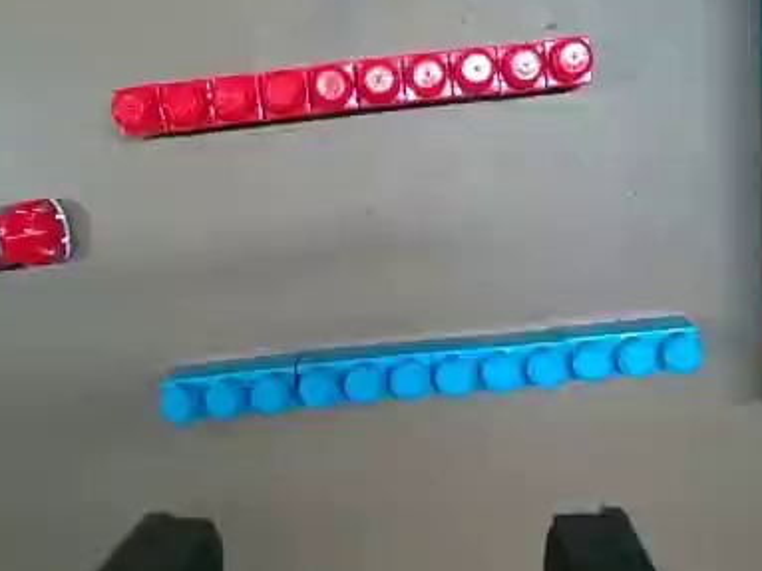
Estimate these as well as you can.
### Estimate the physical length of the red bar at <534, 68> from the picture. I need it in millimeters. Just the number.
310

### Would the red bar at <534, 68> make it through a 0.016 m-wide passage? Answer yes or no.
no

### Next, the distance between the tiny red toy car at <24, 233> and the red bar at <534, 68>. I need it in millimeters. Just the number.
361

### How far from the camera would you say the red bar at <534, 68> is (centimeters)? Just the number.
49.2

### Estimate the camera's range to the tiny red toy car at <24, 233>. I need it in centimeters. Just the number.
52.5

